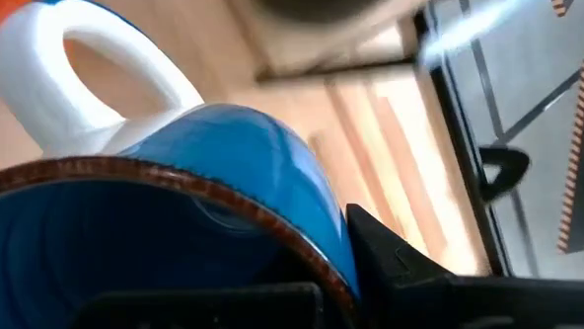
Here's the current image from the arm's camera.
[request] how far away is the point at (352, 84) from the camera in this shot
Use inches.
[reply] That's 13.0 in.
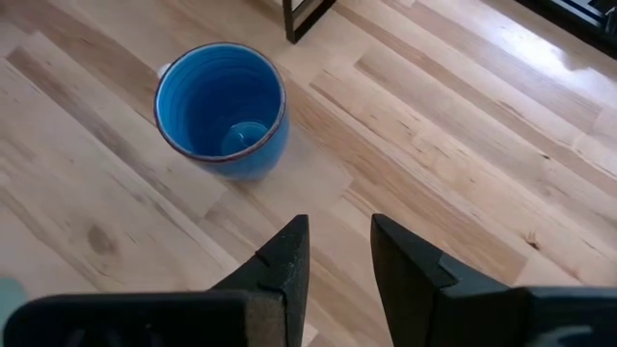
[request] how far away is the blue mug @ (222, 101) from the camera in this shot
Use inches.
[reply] That's 10.5 in.
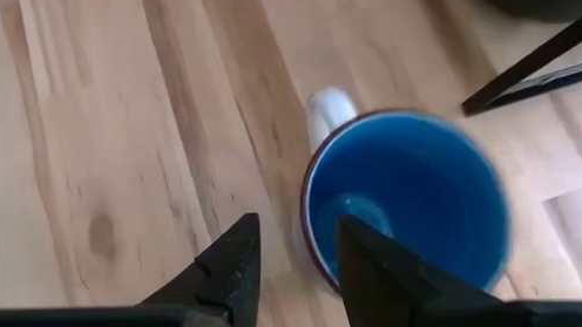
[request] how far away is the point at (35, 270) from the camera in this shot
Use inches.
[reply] That's 8.9 in.
